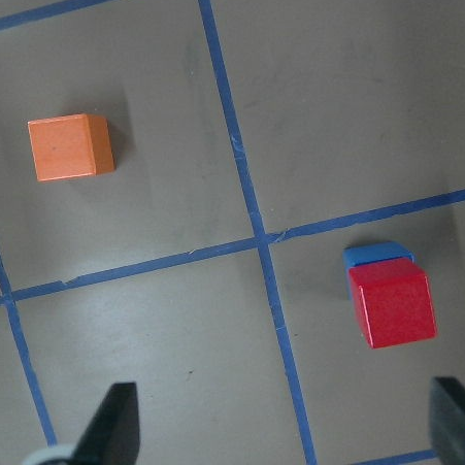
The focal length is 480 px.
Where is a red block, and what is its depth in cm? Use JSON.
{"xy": [391, 292], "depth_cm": 33.7}
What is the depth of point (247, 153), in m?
0.424
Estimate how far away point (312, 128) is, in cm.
41.9
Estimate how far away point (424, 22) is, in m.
0.402
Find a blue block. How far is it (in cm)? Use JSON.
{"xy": [357, 256], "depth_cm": 40.5}
